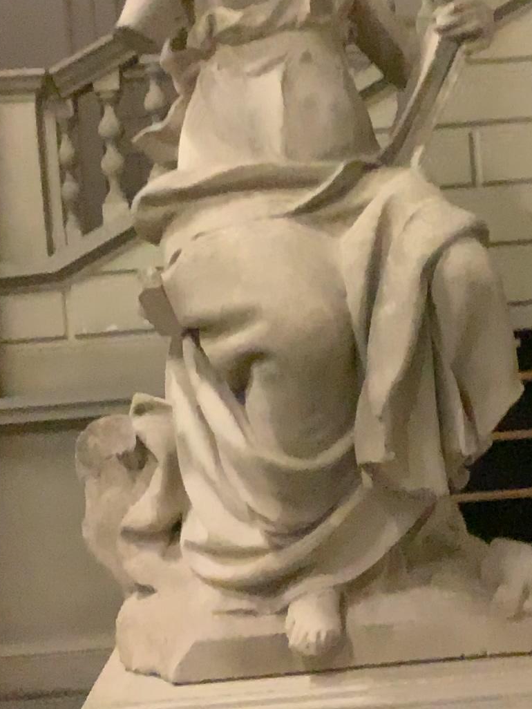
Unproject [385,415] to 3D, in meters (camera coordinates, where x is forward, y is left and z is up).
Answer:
(3.17, -0.34, -0.17)

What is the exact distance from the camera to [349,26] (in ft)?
13.1

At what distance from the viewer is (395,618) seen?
138 inches

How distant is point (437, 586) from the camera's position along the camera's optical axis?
140 inches

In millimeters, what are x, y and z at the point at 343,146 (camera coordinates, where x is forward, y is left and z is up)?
(3646, -258, 696)

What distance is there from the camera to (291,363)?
3.15m

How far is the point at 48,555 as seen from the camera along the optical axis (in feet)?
16.8

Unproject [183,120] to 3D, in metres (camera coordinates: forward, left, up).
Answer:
(3.67, 0.28, 0.78)

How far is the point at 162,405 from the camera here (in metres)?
3.78

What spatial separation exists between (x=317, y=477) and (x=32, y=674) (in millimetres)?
2318

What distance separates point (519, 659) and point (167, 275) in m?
1.61

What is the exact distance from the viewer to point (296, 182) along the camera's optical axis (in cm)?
349

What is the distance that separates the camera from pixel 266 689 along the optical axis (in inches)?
134

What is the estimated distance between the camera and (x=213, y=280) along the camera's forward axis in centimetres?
331

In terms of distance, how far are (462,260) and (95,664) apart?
110 inches
